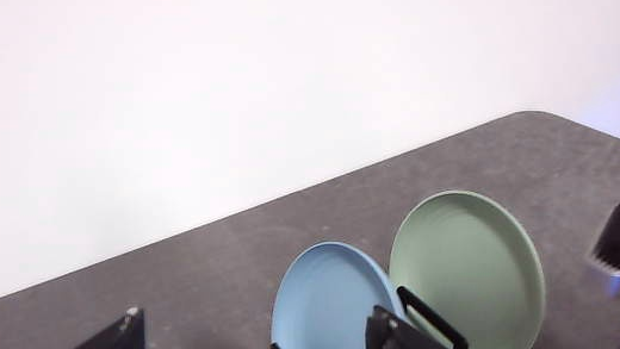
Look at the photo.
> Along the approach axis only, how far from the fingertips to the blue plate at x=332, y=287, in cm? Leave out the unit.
39.5
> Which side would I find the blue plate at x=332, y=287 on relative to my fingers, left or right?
right
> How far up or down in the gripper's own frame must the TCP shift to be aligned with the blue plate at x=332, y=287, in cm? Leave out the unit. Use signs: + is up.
-19.9
